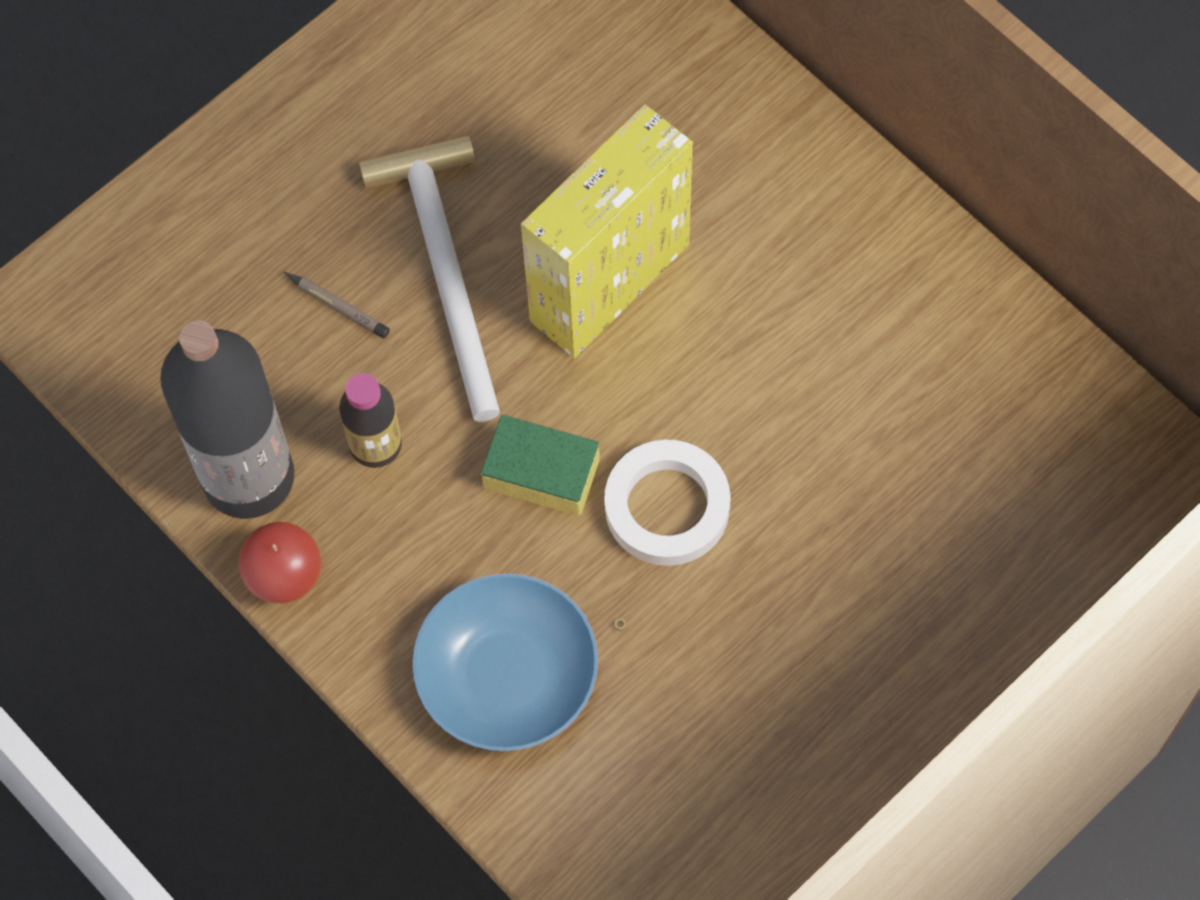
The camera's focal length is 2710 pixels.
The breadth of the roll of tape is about 0.11m.
